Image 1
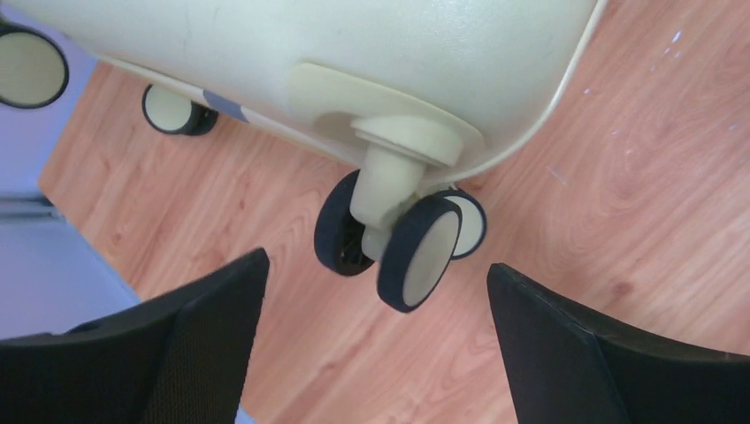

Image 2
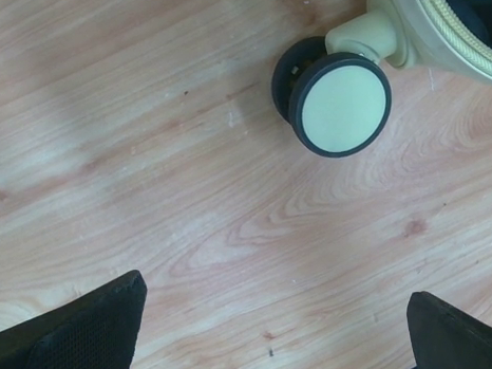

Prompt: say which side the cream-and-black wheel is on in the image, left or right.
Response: Right

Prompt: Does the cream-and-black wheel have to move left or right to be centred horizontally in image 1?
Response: Right

